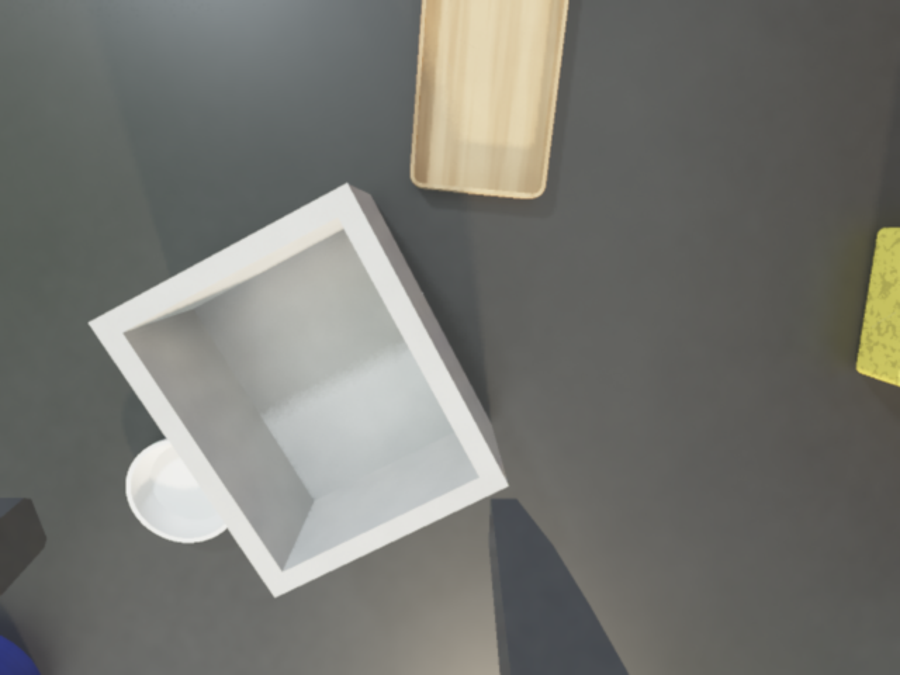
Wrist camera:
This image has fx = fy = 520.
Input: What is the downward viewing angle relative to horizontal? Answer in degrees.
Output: 78°
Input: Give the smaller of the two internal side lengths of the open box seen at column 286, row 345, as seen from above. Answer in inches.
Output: 4 inches
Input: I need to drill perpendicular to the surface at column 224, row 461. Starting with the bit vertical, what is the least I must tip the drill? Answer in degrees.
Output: 90°
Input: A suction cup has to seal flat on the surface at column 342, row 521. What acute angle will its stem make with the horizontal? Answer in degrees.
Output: 0°
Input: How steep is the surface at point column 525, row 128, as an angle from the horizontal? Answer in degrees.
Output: 0°
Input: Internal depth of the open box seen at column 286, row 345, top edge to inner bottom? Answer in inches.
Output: 2 inches
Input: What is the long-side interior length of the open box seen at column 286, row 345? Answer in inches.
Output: 4 inches
